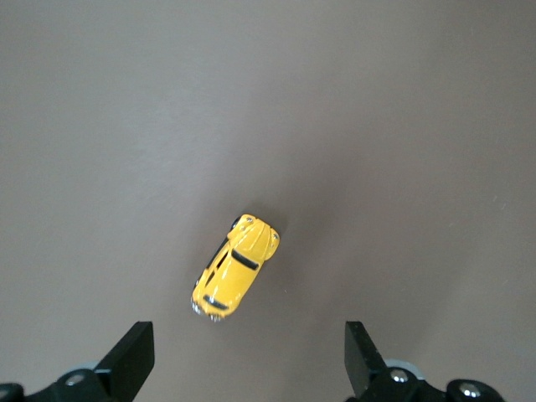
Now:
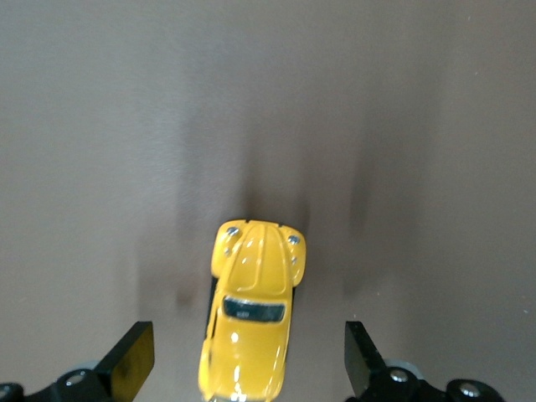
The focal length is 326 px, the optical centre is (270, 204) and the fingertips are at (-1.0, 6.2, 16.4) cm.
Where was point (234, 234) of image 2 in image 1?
[249, 221]
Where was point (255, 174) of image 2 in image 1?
[264, 193]
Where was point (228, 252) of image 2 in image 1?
[243, 228]
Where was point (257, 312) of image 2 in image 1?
[246, 261]
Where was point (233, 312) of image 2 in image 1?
[235, 256]
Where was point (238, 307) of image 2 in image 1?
[238, 255]
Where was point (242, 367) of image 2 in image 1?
[222, 285]
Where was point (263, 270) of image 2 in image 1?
[256, 244]
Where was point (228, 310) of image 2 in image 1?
[233, 254]
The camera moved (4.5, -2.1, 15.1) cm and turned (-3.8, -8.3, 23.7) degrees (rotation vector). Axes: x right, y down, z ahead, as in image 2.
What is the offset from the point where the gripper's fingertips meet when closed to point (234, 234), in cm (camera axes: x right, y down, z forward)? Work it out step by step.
Same point in image 1: (249, 221)
Lens distortion: small
Corrected for the turn = (249, 221) rotated by (3.8, 8.3, -23.7) degrees = (299, 197)
Disparity in x = 299 − 234 = 65 px
Pixels from centre = 299 − 270 = 29 px
Depth = (focal length × move right − pixels from centre × move ahead) / disparity = (326 × 4.5 − 29 × 15.1) / 65 = (1467 − 437.9) / 65 = 1029.1 / 65 = 15.8 cm
Right of the camera = (x − centre x) × depth / focal length = (234 − 270) × 15.8 / 326 = -1.7 cm
Down from the camera = (y − centre y) × depth / focal length = (234 − 204) × 15.8 / 326 = 1.5 cm
From the fingertips = (right, down, depth) − fingertips = (-1.7, 1.5, 15.8) − (-1.0, 6.2, 16.4) = (-0.7, -4.7, -0.6) cm
If I closed now, would that point be between the fingertips? no
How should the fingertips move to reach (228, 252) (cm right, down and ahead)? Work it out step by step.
Same point in image 1: (243, 228)
Lens distortion: small
Corrected for the turn = (243, 228) rotated by (3.8, 8.3, -23.7) degrees = (296, 206)
Disparity in x = 296 − 228 = 68 px
Pixels from centre = 296 − 270 = 26 px
Depth = (focal length × move right − pixels from centre × move ahead) / disparity = (326 × 4.5 − 26 × 15.1) / 68 = (1467 − 392.6) / 68 = 1074.4 / 68 = 15.8 cm
Right of the camera = (x − centre x) × depth / focal length = (228 − 270) × 15.8 / 326 = -2.0 cm
Down from the camera = (y − centre y) × depth / focal length = (252 − 204) × 15.8 / 326 = 2.3 cm
From the fingertips = (right, down, depth) − fingertips = (-2.0, 2.3, 15.8) − (-1.0, 6.2, 16.4) = (-1.0, -3.9, -0.6) cm
If I closed now, would that point be between the fingertips? no
